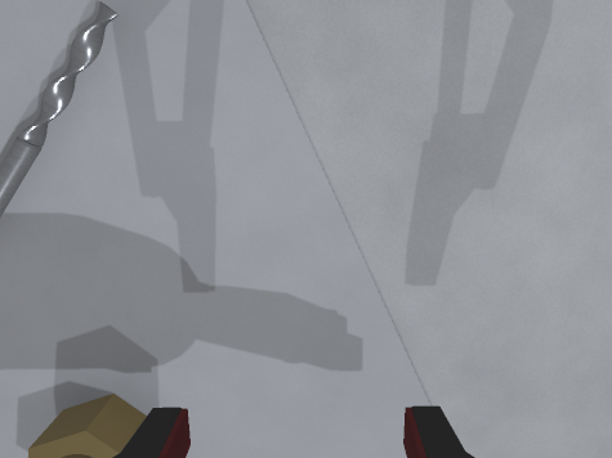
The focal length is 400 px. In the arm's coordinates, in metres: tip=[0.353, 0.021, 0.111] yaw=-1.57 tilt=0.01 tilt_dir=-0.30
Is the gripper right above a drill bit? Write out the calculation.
Drill bit: pixel (48, 111)
Spot straight below the gripper: (300, 372)
Offset right in the picture ≈ -0.081 m
Offset up in the picture ≈ 0.100 m
Picture right, in the arm's axes = (cos(yaw), sin(yaw)) = (cos(-1.57), sin(-1.57)) = (0.001, -1.000)
Picture up, in the arm's axes = (-sin(yaw), cos(yaw)) = (1.000, 0.001)
Move = offset right × picture right + offset up × picture up = -0.081 × (0.001, -1.000) + 0.100 × (1.000, 0.001) = (0.100, 0.081) m
Target = tip + move = (0.353, 0.021) + (0.100, 0.081) = (0.453, 0.102) m
Length of the move = √(0.100² + 0.081²) = 0.129 m
Lined up (within 0.02 m)? 0.129 ≥ 0.02, so no
